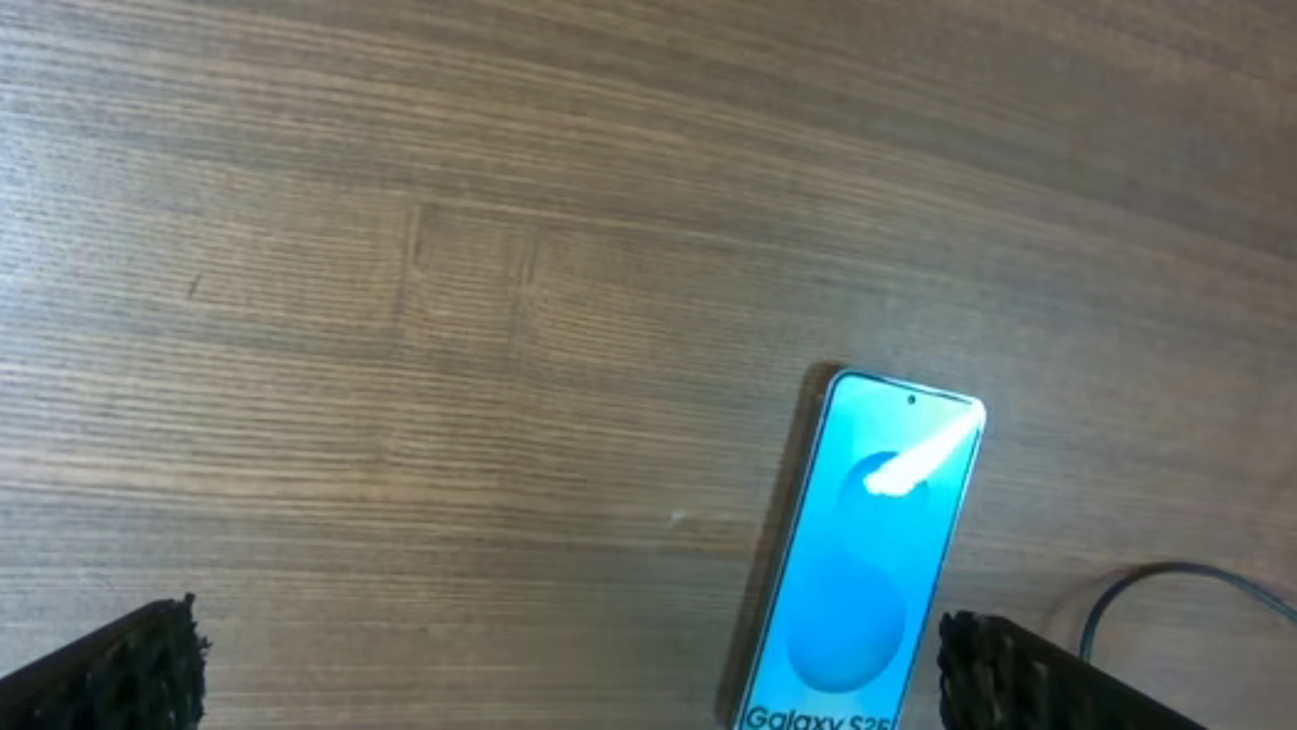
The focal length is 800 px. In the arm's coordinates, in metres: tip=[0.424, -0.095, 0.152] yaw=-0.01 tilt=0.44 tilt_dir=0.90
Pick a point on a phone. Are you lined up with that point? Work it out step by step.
Phone: at (879, 499)
Going straight down, the gripper lands at: (437, 415)
Gap right in the image ≈ 0.161 m
Gap up in the image ≈ -0.037 m
Image right, in the arm's axes = (cos(yaw), sin(yaw)) = (cos(-0.01), sin(-0.01)) = (1.000, -0.010)
Image up, in the arm's axes = (-sin(yaw), cos(yaw)) = (0.010, 1.000)
Move = gap right × image right + gap up × image up = 0.161 × (1.000, -0.010) + (-0.037) × (0.010, 1.000) = (0.161, -0.039) m
Target = tip + move = (0.424, -0.095) + (0.161, -0.039) = (0.585, -0.134) m
Distance to move = √(0.161² + (-0.039)²) = 0.166 m
Lined up (within 0.02 m)? 0.166 ≥ 0.02, so no
